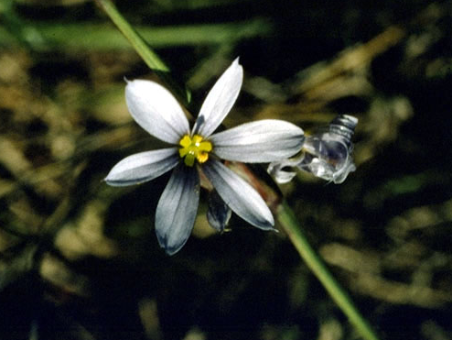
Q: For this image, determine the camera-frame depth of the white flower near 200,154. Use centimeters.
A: 7.9 cm
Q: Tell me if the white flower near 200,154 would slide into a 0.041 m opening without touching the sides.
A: yes
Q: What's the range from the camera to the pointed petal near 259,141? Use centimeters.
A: 7.7 cm
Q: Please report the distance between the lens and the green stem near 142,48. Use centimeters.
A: 7.5 cm
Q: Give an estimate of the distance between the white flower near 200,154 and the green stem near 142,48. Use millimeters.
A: 12 mm
